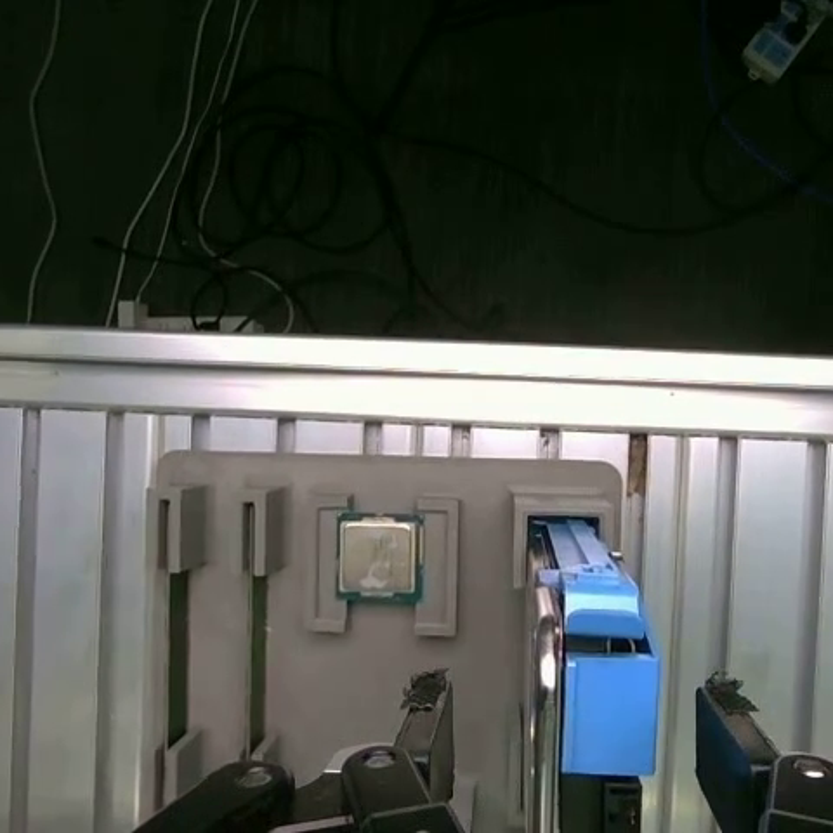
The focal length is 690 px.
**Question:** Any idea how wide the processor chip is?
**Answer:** 3.5 cm

